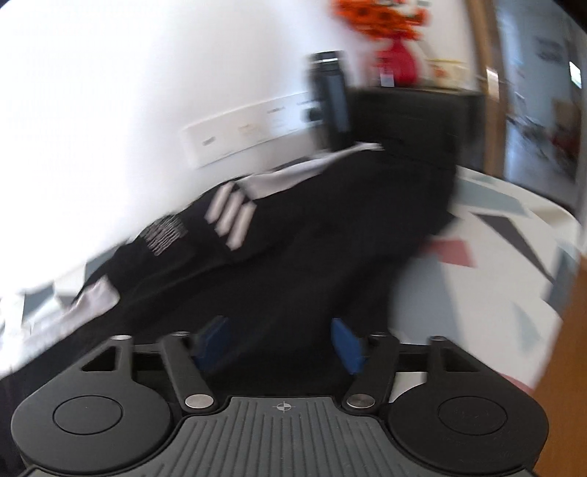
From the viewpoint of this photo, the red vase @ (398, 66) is 21.4 inches away.
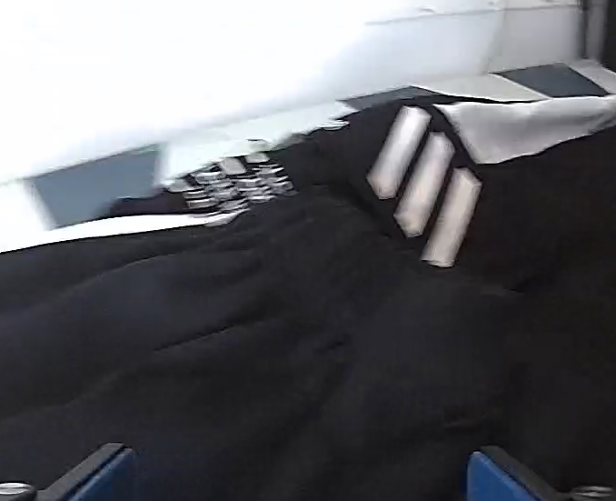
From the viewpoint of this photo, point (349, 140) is 13.0 inches away.
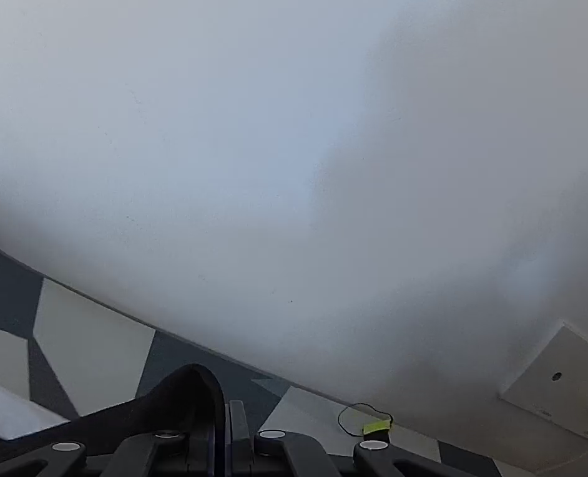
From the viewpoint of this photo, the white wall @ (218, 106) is 11.5 inches away.
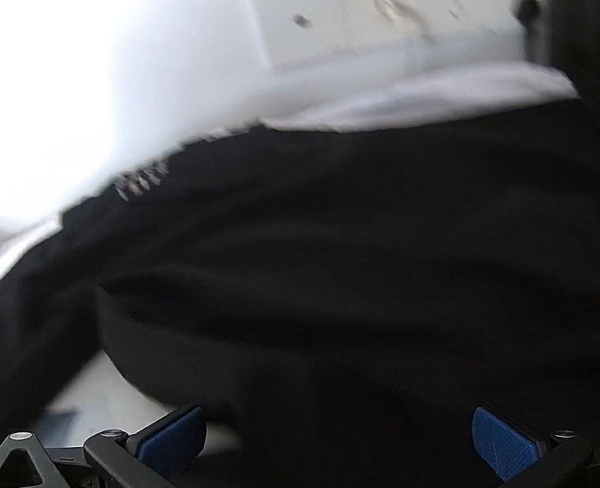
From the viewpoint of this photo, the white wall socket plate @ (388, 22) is 16.0 inches away.
